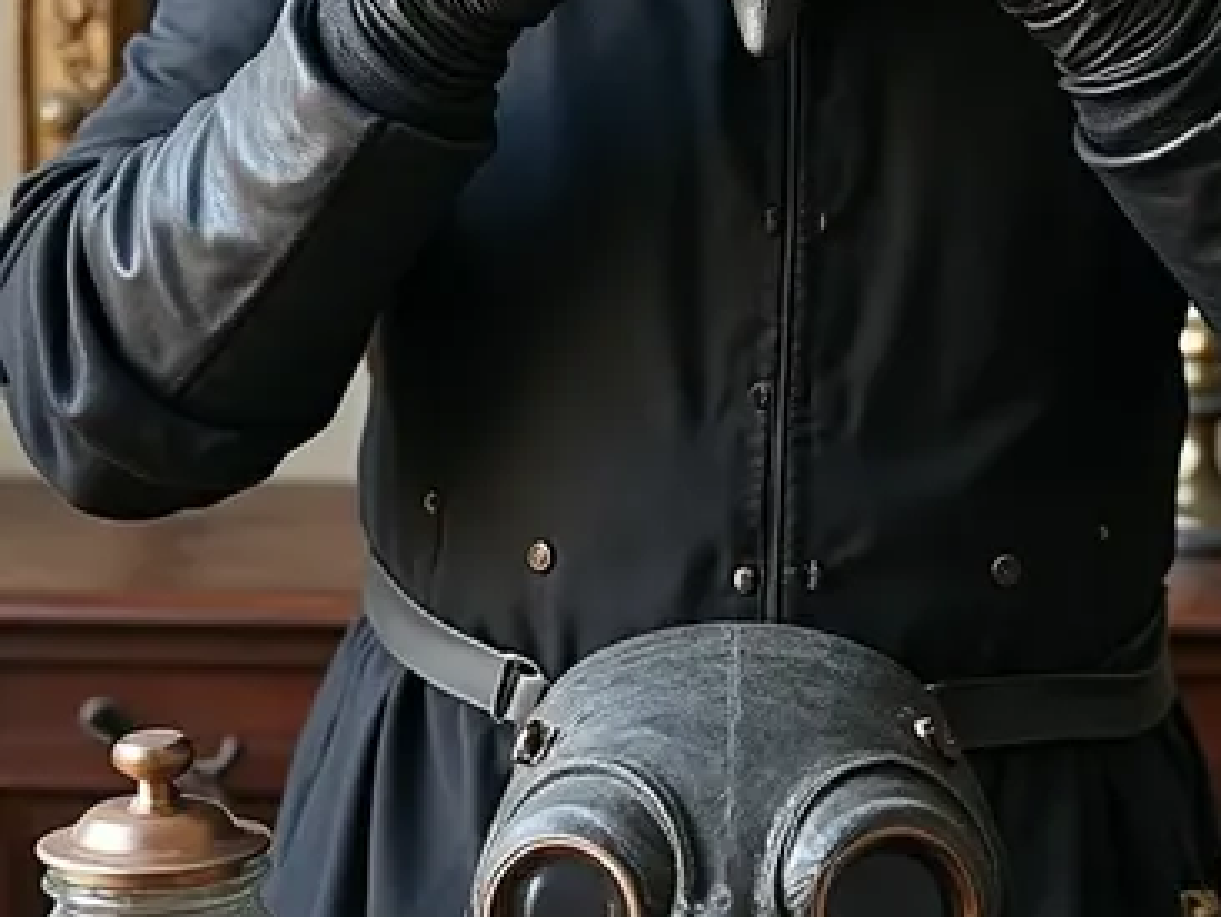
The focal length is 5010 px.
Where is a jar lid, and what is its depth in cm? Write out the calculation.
Position in the image: (155, 828)
Opposite edges: (38, 841), (258, 821)
Apparent span = √((258 − 38)² + (841 − 821)²) = 221 px
Physical span ≈ 7.6 cm
Distance = focal length × physical span ÷ apparent span = 5010 × 7.6 ÷ 221 = 172.3 cm
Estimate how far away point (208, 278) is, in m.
1.926
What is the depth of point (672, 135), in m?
2.061
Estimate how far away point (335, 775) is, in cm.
219.2
